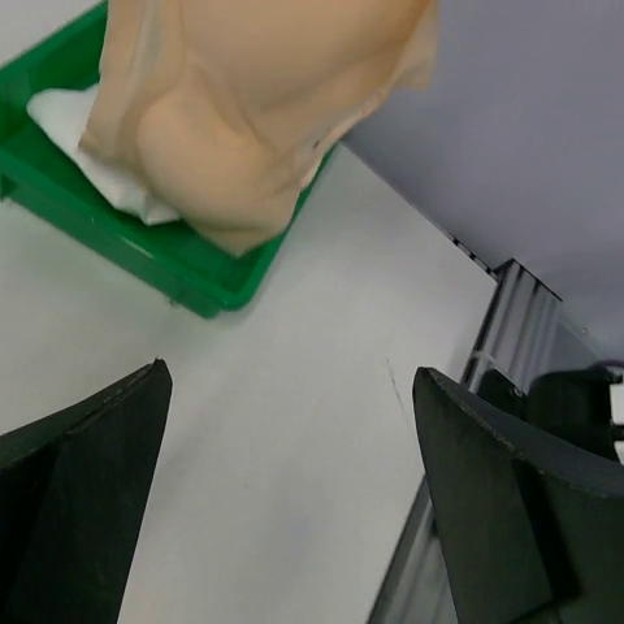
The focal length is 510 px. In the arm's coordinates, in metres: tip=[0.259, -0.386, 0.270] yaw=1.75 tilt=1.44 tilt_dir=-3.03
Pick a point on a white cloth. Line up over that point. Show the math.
White cloth: at (59, 111)
Going straight down, the gripper lands at: (126, 509)
Gap right in the image ≈ -0.119 m
Gap up in the image ≈ 0.286 m
Image right, in the arm's axes = (cos(yaw), sin(yaw)) = (cos(1.75), sin(1.75)) = (-0.178, 0.984)
Image up, in the arm's axes = (-sin(yaw), cos(yaw)) = (-0.984, -0.178)
Move = gap right × image right + gap up × image up = -0.119 × (-0.178, 0.984) + 0.286 × (-0.984, -0.178) = (-0.260, -0.168) m
Goal = tip + move = (0.259, -0.386) + (-0.260, -0.168) = (-0.001, -0.554) m
Distance to move = √((-0.260)² + (-0.168)²) = 0.310 m
Lined up before the move (within 0.02 m)? 0.310 ≥ 0.02, so no
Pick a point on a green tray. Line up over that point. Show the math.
Green tray: at (73, 213)
Going straight down, the gripper lands at: (126, 509)
Gap right in the image ≈ -0.084 m
Gap up in the image ≈ 0.182 m
Image right, in the arm's axes = (cos(yaw), sin(yaw)) = (cos(1.75), sin(1.75)) = (-0.178, 0.984)
Image up, in the arm's axes = (-sin(yaw), cos(yaw)) = (-0.984, -0.178)
Move = gap right × image right + gap up × image up = -0.084 × (-0.178, 0.984) + 0.182 × (-0.984, -0.178) = (-0.164, -0.115) m
Goal = tip + move = (0.259, -0.386) + (-0.164, -0.115) = (0.095, -0.501) m
Distance to move = √((-0.164)² + (-0.115)²) = 0.200 m
Lined up before the move (within 0.02 m)? 0.200 ≥ 0.02, so no
